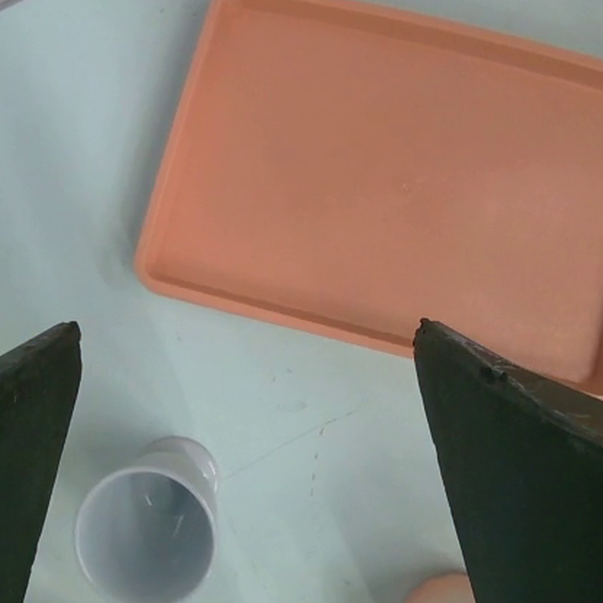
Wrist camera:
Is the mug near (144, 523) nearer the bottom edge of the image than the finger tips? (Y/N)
Y.
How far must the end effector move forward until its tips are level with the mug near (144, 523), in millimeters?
Roughly 27 millimeters ahead of the tips.
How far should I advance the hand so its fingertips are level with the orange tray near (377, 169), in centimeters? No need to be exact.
That'd be 23 centimeters.
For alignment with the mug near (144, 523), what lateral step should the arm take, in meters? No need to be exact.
My estimate is 0.07 meters to the left.
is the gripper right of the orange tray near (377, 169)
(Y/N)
N
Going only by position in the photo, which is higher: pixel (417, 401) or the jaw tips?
In the photo, the jaw tips appear higher than pixel (417, 401).
